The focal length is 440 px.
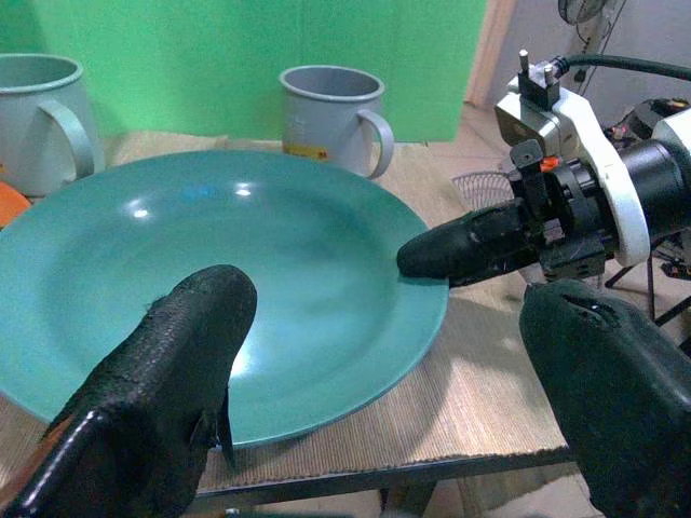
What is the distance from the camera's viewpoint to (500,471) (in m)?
0.201

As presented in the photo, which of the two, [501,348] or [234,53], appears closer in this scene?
[501,348]

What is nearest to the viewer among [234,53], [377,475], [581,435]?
[581,435]

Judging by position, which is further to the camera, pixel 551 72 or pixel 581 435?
pixel 551 72

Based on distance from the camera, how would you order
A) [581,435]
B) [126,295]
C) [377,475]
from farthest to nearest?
[126,295] → [377,475] → [581,435]

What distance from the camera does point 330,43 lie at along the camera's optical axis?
15.78 inches

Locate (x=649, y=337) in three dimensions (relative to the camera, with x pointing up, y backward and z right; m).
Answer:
(-0.012, -0.069, 0.048)

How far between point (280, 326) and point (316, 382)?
0.135 feet

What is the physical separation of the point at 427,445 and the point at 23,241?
0.704 feet

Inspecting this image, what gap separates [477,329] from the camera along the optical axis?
0.243 meters

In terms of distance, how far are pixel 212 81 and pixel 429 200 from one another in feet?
0.736

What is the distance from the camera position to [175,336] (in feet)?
0.222

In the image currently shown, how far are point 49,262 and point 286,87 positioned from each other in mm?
194

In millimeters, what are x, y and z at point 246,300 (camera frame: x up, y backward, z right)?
(-9, -96, -22)

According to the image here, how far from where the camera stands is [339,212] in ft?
0.979

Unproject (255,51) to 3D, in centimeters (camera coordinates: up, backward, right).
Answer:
(18.7, -39.1, -8.2)

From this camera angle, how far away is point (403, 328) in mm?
213

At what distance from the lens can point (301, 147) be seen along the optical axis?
33.7 centimetres

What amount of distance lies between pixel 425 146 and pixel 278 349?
32.9cm

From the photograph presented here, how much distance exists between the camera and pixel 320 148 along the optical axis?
0.328 m

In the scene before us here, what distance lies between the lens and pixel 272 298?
23.6 centimetres

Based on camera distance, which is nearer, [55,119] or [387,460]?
[387,460]

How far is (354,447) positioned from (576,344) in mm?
131
